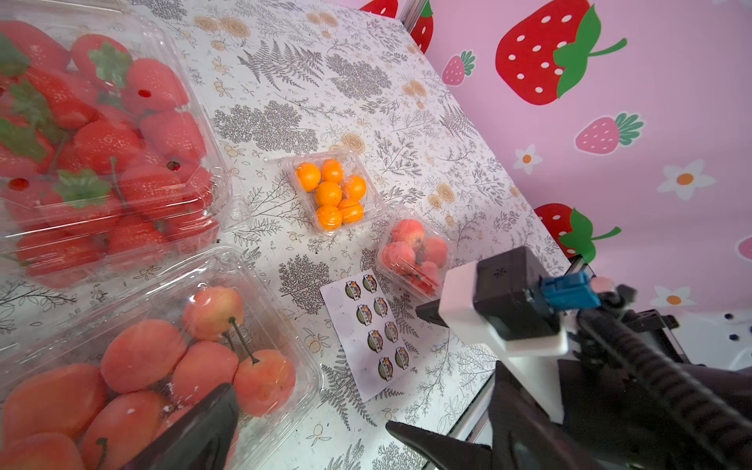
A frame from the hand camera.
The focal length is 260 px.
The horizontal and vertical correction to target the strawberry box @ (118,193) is 17.6 cm to the left and 3.4 cm up.
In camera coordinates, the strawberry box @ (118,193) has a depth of 18.6 cm.
